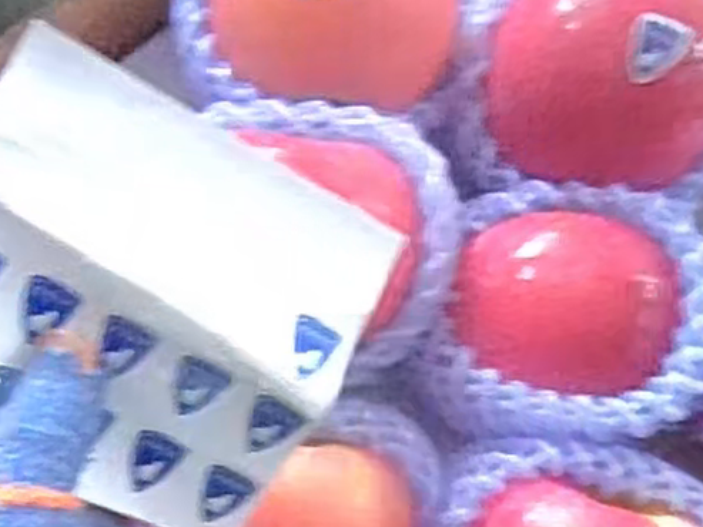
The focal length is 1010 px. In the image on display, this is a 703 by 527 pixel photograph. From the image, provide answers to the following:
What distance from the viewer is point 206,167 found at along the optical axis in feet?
0.778

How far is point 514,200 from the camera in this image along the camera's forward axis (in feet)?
1.174

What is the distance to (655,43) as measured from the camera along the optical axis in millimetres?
338

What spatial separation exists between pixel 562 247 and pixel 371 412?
0.277 feet

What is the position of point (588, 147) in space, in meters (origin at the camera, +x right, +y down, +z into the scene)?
(0.074, -0.036, 0.353)

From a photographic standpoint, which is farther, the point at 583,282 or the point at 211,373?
the point at 583,282

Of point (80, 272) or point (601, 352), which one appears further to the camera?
point (601, 352)

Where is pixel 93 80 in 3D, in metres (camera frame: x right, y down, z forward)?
(-0.059, -0.042, 0.228)

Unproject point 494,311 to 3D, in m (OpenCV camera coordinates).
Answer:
(0.045, 0.016, 0.341)

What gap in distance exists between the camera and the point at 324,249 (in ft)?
0.807

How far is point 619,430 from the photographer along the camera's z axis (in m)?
0.330

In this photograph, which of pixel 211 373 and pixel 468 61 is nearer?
pixel 211 373

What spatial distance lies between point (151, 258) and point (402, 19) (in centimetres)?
16.3

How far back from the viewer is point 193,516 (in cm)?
24.8

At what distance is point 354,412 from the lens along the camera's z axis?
0.324 m

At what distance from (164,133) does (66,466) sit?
80mm

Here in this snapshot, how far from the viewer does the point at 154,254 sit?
9.03 inches

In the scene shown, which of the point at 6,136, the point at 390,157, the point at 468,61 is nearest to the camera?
the point at 6,136

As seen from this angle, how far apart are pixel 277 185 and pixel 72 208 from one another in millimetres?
49

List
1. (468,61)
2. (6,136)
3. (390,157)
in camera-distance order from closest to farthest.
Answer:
(6,136), (390,157), (468,61)

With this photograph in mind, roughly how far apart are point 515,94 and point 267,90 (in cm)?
8.2

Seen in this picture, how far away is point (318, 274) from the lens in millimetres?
245

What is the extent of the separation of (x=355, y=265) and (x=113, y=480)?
8.0cm
